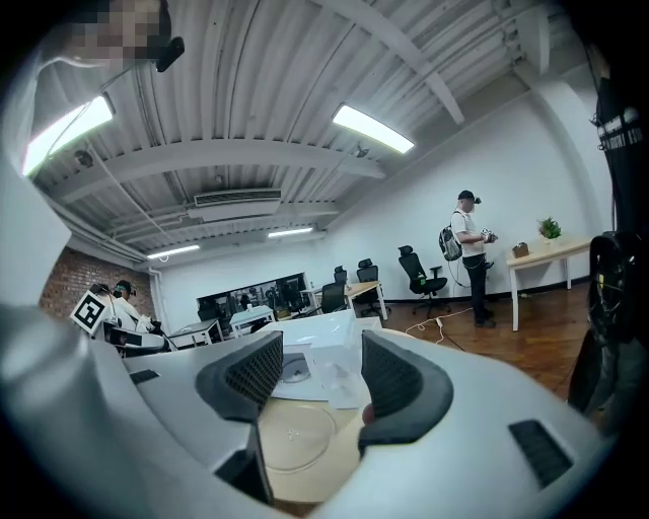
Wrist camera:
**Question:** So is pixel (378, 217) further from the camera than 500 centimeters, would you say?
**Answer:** No.

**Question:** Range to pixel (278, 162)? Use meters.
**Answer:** 1.763 meters.

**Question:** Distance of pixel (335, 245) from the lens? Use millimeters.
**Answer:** 4673 millimeters.

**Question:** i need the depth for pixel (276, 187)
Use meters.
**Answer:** 2.770 meters.

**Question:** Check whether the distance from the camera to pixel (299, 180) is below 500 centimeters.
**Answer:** Yes.

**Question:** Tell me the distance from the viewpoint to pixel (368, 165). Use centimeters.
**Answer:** 254.5 centimeters.

